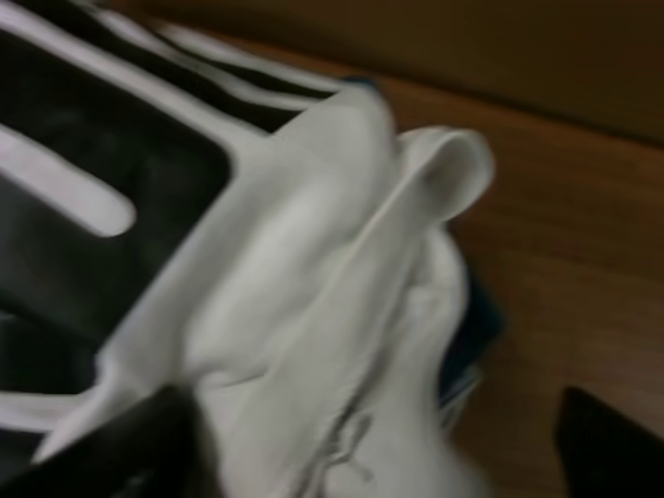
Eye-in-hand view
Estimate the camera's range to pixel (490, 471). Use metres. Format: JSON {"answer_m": 0.247}
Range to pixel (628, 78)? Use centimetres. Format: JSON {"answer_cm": 25.5}
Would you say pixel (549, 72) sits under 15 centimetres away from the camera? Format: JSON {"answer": false}
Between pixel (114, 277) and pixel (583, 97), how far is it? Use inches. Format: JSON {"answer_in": 11.5}
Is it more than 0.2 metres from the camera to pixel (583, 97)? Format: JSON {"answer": true}
